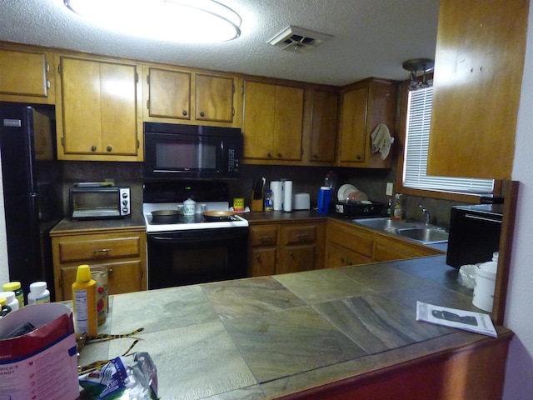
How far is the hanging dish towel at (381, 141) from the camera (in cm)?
290.0
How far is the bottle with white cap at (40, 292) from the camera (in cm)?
83.5
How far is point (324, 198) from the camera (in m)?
3.16
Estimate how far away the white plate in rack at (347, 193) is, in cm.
342.2
